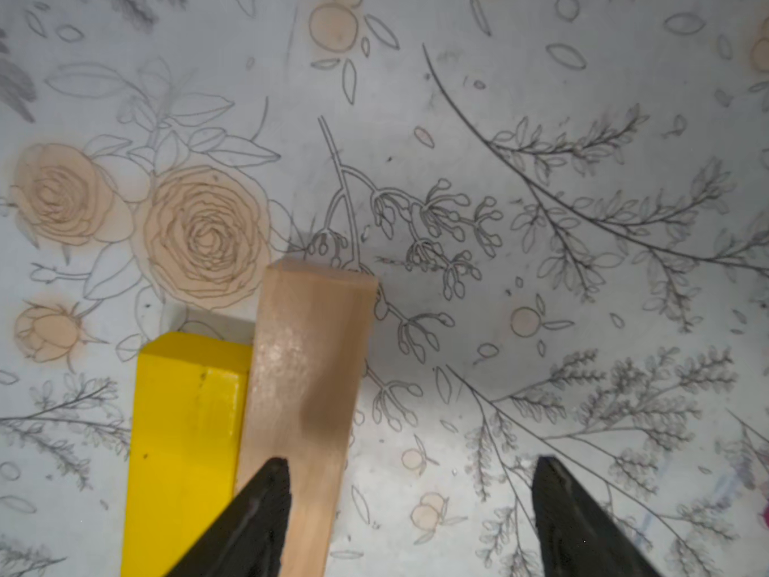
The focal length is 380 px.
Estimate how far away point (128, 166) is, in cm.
10.5
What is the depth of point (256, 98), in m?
0.103
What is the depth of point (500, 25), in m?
0.101
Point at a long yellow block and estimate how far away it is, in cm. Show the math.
Position in the image: (192, 371)
Endpoints: (130, 464), (235, 478)
Size in the image = √((235 − 130)² + (478 − 464)²) = 106 px
True size ≈ 2.9 cm
Distance from the camera = focal length × true size ÷ size in the image = 380 × 2.9 ÷ 106 = 10.4 cm
